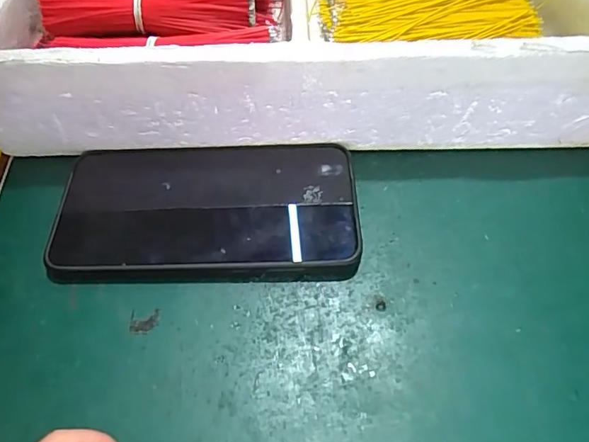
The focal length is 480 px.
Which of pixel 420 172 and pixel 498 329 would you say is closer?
pixel 498 329

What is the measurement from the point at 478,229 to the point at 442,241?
0.023 meters

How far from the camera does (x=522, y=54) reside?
232 millimetres

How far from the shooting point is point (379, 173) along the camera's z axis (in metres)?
0.295

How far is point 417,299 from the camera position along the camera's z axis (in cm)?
25.5

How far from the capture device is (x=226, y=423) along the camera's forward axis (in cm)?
22.6

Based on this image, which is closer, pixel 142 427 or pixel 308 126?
pixel 142 427

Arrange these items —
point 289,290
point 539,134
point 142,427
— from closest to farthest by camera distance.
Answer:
point 142,427 < point 289,290 < point 539,134

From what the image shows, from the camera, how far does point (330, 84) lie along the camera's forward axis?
9.71 inches

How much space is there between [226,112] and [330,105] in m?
0.059

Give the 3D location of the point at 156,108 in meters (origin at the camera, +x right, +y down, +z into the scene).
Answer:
(-0.077, -0.063, 0.260)

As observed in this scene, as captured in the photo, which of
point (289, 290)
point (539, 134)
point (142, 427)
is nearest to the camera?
point (142, 427)

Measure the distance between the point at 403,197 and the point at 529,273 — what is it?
75 mm

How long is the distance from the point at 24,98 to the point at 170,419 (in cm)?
17.9

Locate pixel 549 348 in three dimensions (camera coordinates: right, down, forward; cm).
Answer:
(12.0, 5.8, 24.2)

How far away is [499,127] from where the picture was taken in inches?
11.02

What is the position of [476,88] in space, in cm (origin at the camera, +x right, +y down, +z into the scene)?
(9.6, -7.1, 25.2)

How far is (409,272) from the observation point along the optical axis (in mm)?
262

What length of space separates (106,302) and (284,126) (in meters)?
0.135

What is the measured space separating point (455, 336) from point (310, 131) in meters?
0.131

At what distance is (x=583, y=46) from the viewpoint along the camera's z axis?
0.770 feet

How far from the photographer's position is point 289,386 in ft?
0.766
